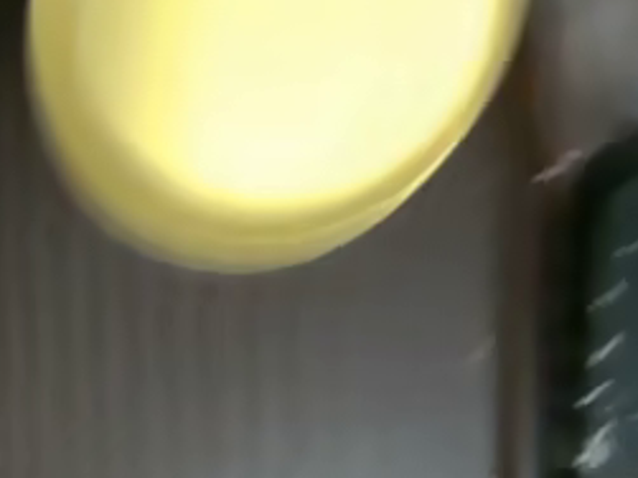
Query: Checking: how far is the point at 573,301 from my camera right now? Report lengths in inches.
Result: approximately 11.1 inches
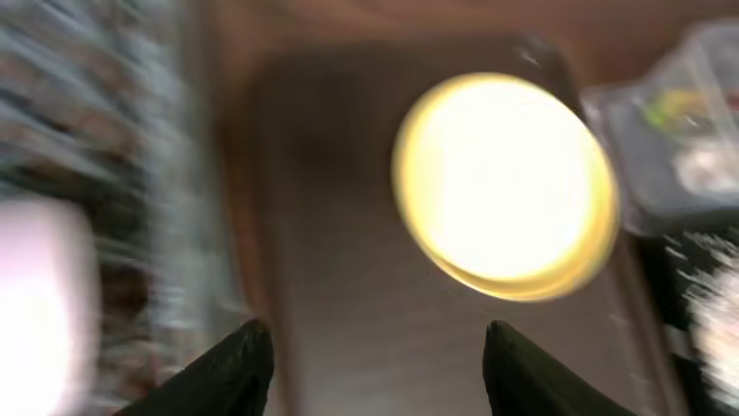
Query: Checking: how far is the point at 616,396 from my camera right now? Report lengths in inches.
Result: approximately 11.7 inches
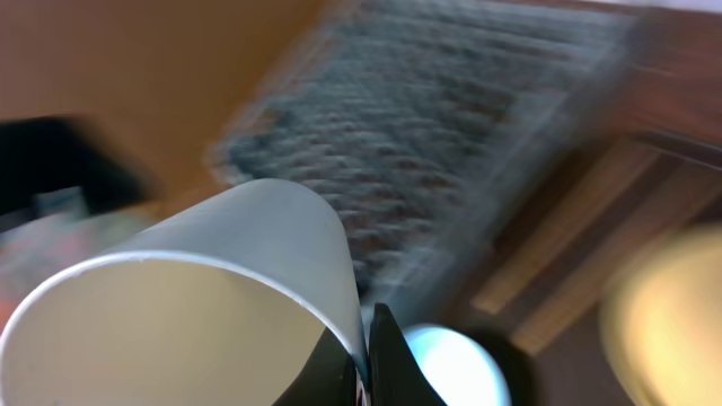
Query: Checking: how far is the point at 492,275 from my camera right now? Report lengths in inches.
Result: approximately 15.7 inches
